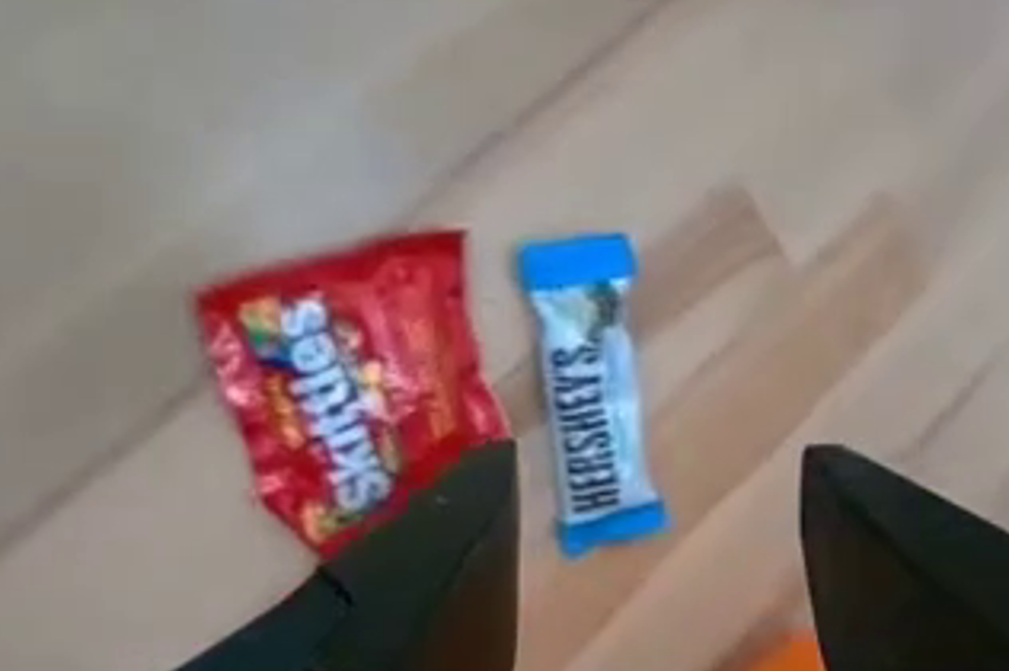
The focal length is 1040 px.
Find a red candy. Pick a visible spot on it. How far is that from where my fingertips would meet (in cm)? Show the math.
Where the fingertips would meet: at (667, 488), depth ~ 11.0 cm
Red candy: at (346, 381), depth ~ 26.8 cm
Forward = object depth - fingertip depth = 26.8 - 11.0 = 15.8 cm
Right of the fingertips ~ -6.8 cm
Down from the fingertips ~ 0.0 cm
Total distance = sqrt(forward**2 + right**2 + down**2) = sqrt(15.8**2 + (-6.8)**2 + 0.0**2) = 17.2 cm
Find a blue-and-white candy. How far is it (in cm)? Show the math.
Location: (592, 432)
Opposite edges: (572, 238), (618, 544)
Apparent size = sqrt((618 - 572)**2 + (544 - 238)**2) = 309 px
Actual size ~ 9.6 cm
Depth = focal length * actual size / apparent size = 1040 * 9.6 / 309 = 32.3 cm
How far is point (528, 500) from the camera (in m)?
0.307
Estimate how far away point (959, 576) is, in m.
0.075
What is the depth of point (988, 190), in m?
0.384
